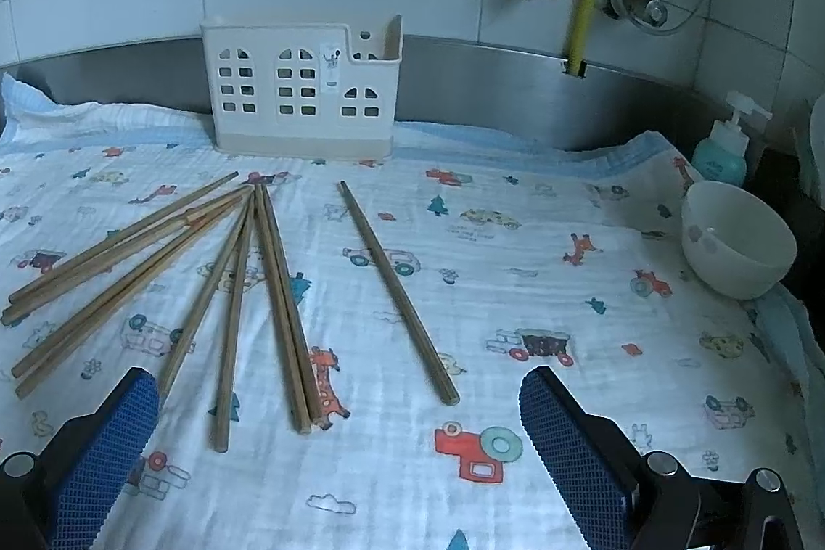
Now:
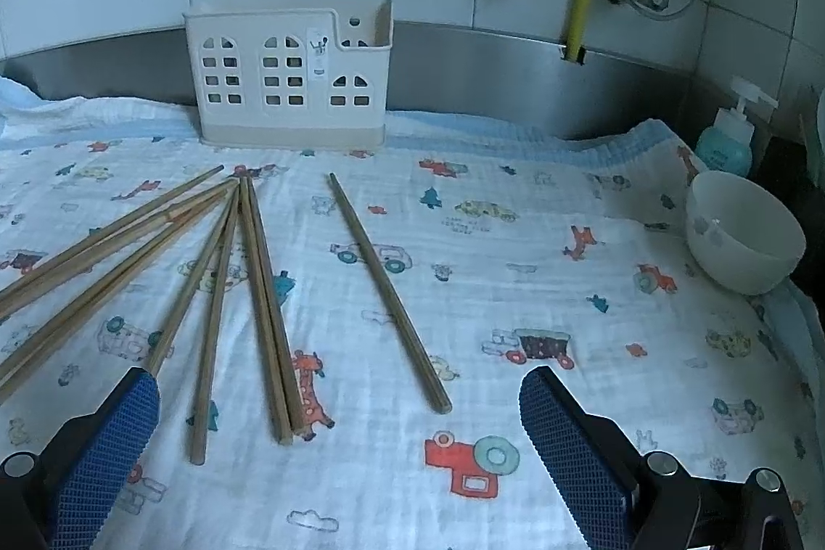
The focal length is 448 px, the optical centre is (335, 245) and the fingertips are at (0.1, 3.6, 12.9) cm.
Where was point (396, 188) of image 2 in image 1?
[404, 196]
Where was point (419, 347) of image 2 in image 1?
[429, 345]
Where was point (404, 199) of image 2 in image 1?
[412, 208]
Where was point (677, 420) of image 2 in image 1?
[670, 415]
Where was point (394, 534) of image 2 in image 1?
[406, 517]
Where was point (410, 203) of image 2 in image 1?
[417, 211]
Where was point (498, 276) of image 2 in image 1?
[500, 280]
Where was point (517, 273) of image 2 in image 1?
[519, 278]
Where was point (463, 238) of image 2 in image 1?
[468, 244]
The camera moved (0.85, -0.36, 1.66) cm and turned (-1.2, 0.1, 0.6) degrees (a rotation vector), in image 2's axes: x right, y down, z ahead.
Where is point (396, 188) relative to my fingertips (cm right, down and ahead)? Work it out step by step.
Same point in image 1: (404, 196)
Lens distortion: small
With the camera's turn undone = (404, 196) rotated by (1.2, -0.1, -0.6) degrees = (403, 186)
Parallax in x = 403 - 396 = 7 px, too small to triangulate
Depth ~ 37.6 cm
Right of the camera = (x - centre x) * depth / focal length = (396 - 335) * 37.6 / 448 = 5.1 cm
Down from the camera = (y - centre y) * depth / focal length = (188 - 245) * 37.6 / 448 = -4.8 cm
From the fingertips = (right, down, depth) - fingertips = (5.1, -4.8, 37.6) - (0.1, 3.6, 12.9) = (5.0, -8.4, 24.7) cm
If I closed now, would that point be between the fingertips? no
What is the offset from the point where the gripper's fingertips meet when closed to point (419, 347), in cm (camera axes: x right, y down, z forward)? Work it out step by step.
Same point in image 1: (429, 345)
Lens distortion: small
With the camera's turn undone = (429, 345) rotated by (1.2, -0.1, -0.6) degrees = (429, 334)
Parallax in y = 334 - 347 = -13 px
Pixels from centre = 334 - 245 = 89 px
Depth = (focal length * move down - pixels from centre * move ahead) / parallax = (448 * (-0.36) - 89 * 1.66) / (-13) = (-161.28 - 147.74) / (-13) = -309.02 / (-13) = 23.8 cm
Right of the camera ~ 4.6 cm
Down from the camera ~ 5.6 cm
From the fingertips = (right, down, depth) - fingertips = (4.6, 5.6, 23.8) - (0.1, 3.6, 12.9) = (4.5, 2.0, 10.9) cm
If I closed now, would that point be between the fingertips? no
